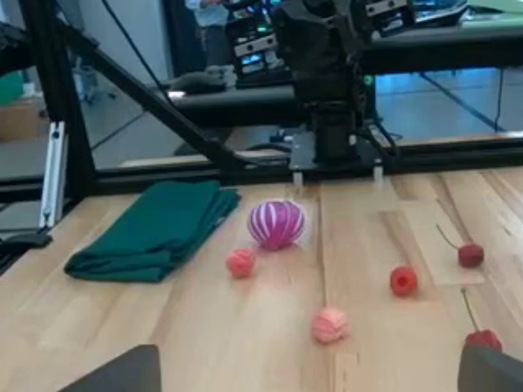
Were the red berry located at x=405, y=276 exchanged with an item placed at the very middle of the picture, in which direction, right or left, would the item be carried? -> Right.
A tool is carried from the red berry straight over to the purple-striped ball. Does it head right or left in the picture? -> Left.
